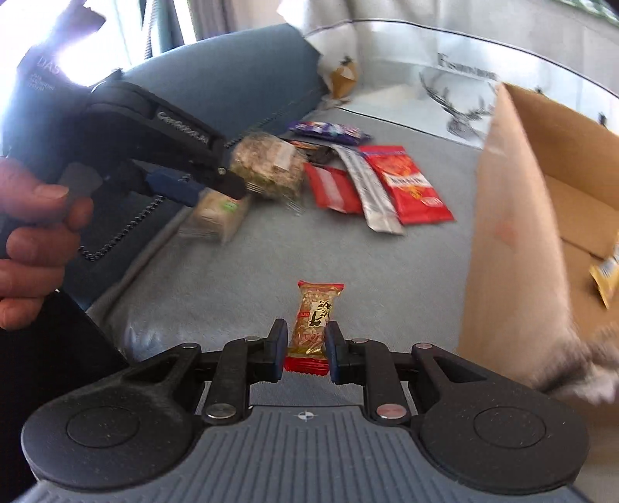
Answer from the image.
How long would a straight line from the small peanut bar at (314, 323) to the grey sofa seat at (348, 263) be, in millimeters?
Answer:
112 millimetres
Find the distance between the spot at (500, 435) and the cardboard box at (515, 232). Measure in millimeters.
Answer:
117 millimetres
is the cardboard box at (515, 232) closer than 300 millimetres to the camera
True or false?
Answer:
true
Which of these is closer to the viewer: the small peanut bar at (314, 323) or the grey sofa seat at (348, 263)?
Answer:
the small peanut bar
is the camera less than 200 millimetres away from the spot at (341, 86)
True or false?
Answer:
false
